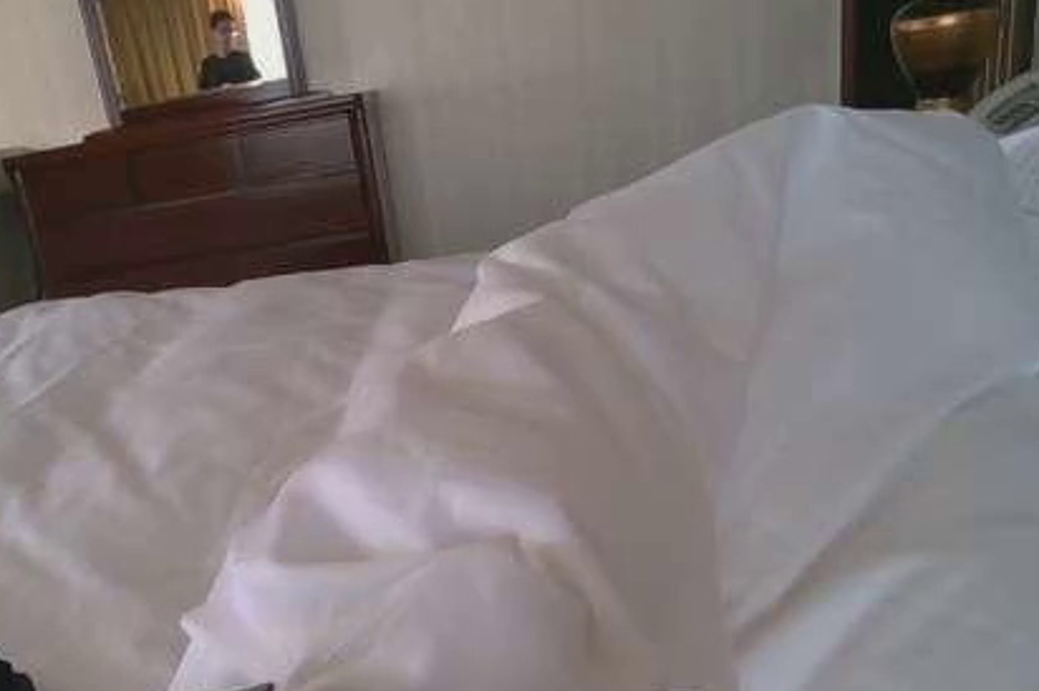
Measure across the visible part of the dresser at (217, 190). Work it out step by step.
Actual size ≈ 114.2 cm
Edge pixels: (26, 219), (373, 168)
Apparent size = √((373 - 26)² + (219 - 168)²) = 351 px
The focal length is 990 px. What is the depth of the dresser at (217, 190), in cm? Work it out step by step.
Depth = focal length · actual size / apparent size = 990 · 114.2 / 351 = 322.1 cm
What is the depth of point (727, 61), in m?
3.321
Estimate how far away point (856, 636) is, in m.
0.372
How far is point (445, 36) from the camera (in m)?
3.352
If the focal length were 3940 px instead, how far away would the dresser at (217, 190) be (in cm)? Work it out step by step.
Depth = focal length · actual size / apparent size = 3940 · 114.2 / 351 = 1281.9 cm
